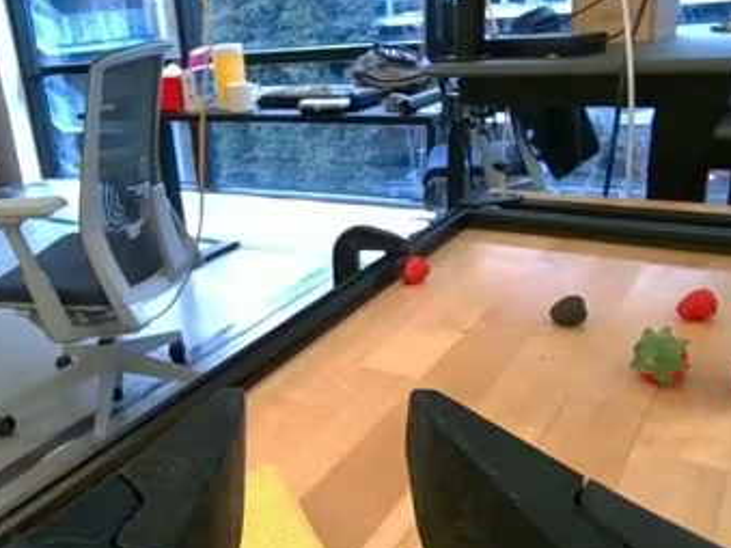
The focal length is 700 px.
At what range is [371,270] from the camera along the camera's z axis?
683 millimetres

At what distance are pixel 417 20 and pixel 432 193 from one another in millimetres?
947

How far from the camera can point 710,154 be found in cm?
102.1

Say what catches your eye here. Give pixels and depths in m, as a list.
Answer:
- office chair (100, 249): 1.650 m

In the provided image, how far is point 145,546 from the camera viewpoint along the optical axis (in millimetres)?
57

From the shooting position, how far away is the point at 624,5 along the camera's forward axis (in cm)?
107.8

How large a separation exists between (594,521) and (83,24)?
4.790 meters

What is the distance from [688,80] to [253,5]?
328.7 centimetres

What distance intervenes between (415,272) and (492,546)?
1.987 feet

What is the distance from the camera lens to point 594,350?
1.793 ft

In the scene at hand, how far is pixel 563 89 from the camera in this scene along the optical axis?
3.634ft

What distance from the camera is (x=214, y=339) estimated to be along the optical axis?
8.346 ft

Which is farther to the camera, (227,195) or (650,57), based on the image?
(227,195)

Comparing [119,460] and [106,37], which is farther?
[106,37]

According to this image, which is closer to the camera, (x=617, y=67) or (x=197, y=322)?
(x=617, y=67)

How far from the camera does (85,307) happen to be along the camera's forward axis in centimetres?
169.6

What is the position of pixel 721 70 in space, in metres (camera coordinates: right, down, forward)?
(0.454, -0.263, 0.979)

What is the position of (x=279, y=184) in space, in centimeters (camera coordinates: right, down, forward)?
(-52.0, -52.4, 408.7)
